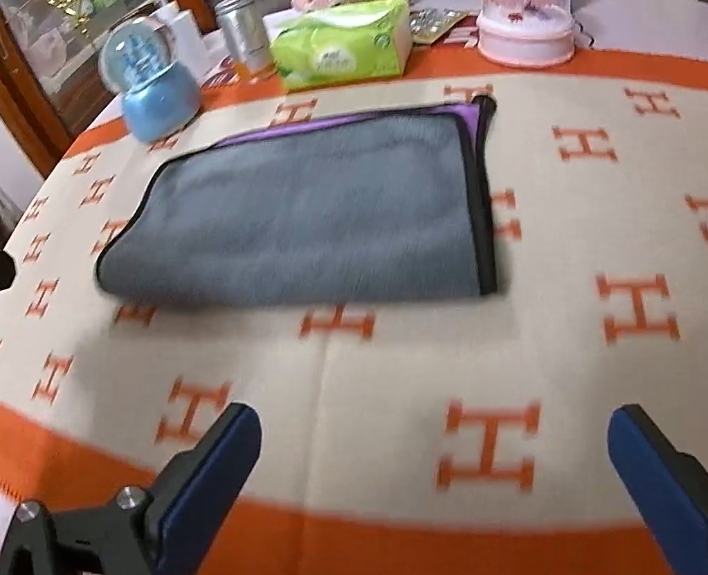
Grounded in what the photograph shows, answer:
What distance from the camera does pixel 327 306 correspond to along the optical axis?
25.7 centimetres

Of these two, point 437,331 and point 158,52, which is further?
point 158,52

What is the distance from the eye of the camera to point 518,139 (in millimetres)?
299

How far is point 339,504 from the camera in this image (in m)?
0.189

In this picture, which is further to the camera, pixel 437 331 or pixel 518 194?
pixel 518 194

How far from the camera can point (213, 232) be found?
0.306 meters

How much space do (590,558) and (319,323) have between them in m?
0.194

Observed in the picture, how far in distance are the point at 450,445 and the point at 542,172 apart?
200 mm

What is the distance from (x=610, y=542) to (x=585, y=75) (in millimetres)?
400

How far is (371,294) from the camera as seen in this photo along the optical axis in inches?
9.45

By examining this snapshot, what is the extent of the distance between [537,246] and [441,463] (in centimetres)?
14.1

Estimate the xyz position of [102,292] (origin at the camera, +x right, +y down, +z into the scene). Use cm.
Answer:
(-20.6, 0.4, 30.0)

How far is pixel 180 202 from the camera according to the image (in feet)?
1.132

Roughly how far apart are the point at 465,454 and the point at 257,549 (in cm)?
11.9

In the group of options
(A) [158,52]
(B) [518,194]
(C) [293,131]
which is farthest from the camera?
(A) [158,52]

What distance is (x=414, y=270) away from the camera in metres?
0.228

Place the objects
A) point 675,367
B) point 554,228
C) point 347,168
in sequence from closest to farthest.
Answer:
point 675,367 < point 554,228 < point 347,168

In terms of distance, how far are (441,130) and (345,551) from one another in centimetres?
28.5

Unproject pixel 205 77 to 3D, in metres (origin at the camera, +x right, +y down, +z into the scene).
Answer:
(-0.238, -0.311, 0.558)

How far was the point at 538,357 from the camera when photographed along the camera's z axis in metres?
0.203

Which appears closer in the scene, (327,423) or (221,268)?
(327,423)

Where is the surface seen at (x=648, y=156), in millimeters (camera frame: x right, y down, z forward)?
(222, -103, 257)

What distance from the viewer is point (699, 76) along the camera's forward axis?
30.3 centimetres
